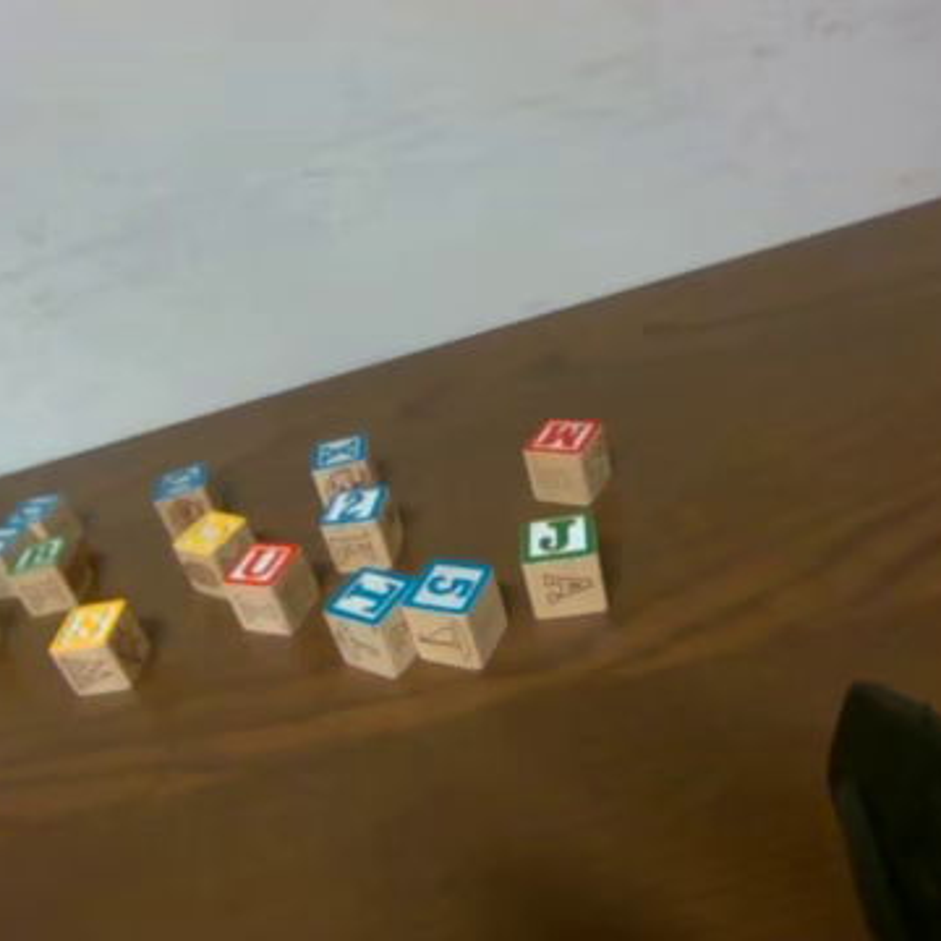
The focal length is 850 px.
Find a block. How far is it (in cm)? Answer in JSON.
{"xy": [568, 466], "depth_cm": 40.3}
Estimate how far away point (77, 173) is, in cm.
55.2
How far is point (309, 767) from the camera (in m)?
0.323
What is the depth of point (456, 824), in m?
0.284
